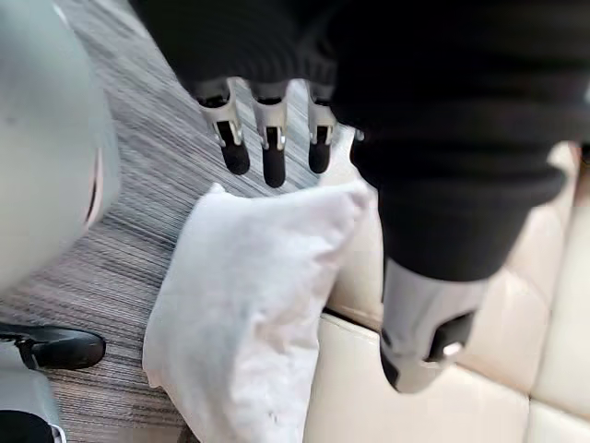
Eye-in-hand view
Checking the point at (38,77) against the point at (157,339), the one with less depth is the point at (38,77).
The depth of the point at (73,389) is 18.8 in.
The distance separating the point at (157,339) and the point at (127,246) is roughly 7.5 in.
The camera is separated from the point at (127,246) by 20.9 in.
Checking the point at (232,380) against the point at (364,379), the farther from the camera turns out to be the point at (364,379).
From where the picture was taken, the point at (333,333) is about 16.3 in away.
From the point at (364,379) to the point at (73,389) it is 19.5 in.
